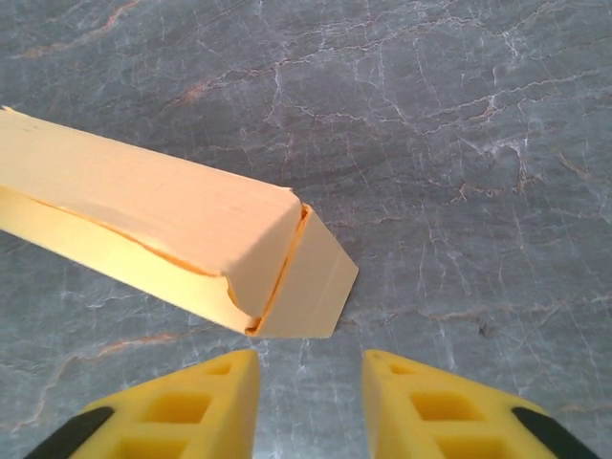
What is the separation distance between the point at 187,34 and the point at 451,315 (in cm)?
26.9

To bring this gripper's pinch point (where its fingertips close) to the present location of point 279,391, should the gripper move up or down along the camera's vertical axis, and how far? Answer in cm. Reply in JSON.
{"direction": "down", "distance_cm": 5.6}

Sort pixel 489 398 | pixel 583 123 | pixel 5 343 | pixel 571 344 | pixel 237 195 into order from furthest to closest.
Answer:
pixel 5 343, pixel 583 123, pixel 571 344, pixel 237 195, pixel 489 398

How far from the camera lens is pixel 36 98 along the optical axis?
0.985 feet

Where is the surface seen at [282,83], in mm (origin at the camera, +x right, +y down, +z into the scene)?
(-19, -97, 253)

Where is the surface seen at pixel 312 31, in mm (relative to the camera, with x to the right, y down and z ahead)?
(2, -135, 258)

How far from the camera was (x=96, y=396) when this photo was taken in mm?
229

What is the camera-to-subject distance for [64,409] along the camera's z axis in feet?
0.757

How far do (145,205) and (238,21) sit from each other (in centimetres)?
21.9

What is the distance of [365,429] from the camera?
0.192 metres

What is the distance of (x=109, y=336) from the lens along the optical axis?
0.236 meters

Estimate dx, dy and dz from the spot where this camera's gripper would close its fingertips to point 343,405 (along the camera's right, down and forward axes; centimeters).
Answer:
(1.8, 6.0, 10.3)

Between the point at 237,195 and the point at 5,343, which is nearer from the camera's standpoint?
the point at 237,195

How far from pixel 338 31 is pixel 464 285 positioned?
0.184m

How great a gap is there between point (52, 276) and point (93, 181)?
0.180 m

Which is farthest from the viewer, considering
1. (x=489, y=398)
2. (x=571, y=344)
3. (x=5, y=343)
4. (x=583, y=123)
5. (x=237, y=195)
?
(x=5, y=343)

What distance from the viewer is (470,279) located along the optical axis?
0.651ft

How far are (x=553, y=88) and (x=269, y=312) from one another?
8.23 inches

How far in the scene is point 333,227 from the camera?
0.727 feet

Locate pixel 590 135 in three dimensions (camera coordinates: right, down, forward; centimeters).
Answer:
(15.4, -5.0, 20.3)

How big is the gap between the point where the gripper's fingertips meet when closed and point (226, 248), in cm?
3.7

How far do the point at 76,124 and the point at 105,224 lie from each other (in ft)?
0.751

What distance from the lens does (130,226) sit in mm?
104

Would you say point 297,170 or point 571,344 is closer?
point 571,344

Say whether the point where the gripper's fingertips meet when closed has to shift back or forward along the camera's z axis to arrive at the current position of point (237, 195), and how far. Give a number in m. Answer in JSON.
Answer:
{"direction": "forward", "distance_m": 0.019}

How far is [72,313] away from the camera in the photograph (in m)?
0.246

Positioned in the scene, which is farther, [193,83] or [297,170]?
[193,83]
